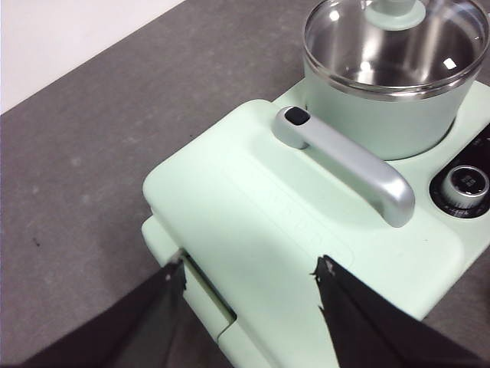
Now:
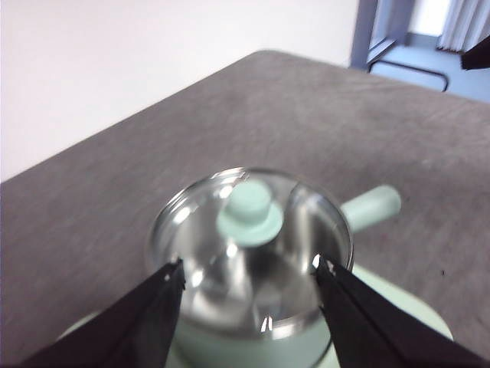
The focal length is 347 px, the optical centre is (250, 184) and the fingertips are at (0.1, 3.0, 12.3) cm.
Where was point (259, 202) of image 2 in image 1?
out of view
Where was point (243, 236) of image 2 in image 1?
[389, 24]
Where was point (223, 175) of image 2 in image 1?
out of view
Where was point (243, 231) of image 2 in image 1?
[389, 21]
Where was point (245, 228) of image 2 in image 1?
[391, 17]
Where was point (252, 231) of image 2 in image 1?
[397, 18]
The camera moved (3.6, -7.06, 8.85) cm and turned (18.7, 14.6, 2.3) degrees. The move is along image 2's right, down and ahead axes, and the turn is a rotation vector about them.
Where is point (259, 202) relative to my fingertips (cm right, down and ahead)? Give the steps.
Same point in image 1: out of view, so can't triangulate
Depth by eye: about 25.0 cm
Right of the camera = (x - centre x) * depth / focal length = (259 - 250) * 25.0 / 347 = 0.6 cm
Down from the camera = (y - centre y) * depth / focal length = (202 - 184) * 25.0 / 347 = 1.3 cm
From the fingertips = (right, down, depth) - fingertips = (0.6, 1.3, 25.0) - (0.1, 3.0, 12.3) = (0.5, -1.7, 12.7) cm
If I closed now, would that point be between the fingertips? no
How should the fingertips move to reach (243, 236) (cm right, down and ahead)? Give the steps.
Same point in image 1: (389, 24)
Lens distortion: small
Corrected for the turn = (389, 24) rotated by (-18.7, -14.6, -2.3) degrees = (283, 150)
Parallax in y = 150 - 236 = -86 px
Pixels from centre = 150 - 184 = -34 px
Depth = (focal length * move down - pixels from centre * move ahead) / parallax = (347 * (-7.06) - (-34) * 8.85) / (-86) = (-2449.82 - (-300.9)) / (-86) = -2148.92 / (-86) = 25.0 cm
Right of the camera = (x - centre x) * depth / focal length = (243 - 250) * 25.0 / 347 = -0.5 cm
Down from the camera = (y - centre y) * depth / focal length = (236 - 184) * 25.0 / 347 = 3.7 cm
From the fingertips = (right, down, depth) - fingertips = (-0.5, 3.7, 25.0) - (0.1, 3.0, 12.3) = (-0.6, 0.7, 12.7) cm
If I closed now, would that point be between the fingertips? no
